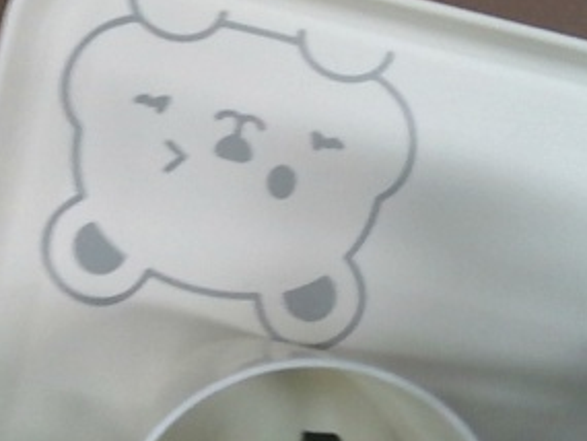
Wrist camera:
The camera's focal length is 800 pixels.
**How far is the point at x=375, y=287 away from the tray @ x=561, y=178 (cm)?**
The distance is about 6.3 cm.

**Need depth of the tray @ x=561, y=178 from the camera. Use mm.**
The tray @ x=561, y=178 sits about 248 mm away.

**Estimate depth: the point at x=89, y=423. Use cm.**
Roughly 22.0 cm from the viewpoint.

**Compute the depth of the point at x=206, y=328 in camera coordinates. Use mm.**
It's roughly 226 mm from the lens.

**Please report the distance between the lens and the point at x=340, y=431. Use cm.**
About 23.2 cm.

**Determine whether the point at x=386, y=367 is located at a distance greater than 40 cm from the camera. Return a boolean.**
false

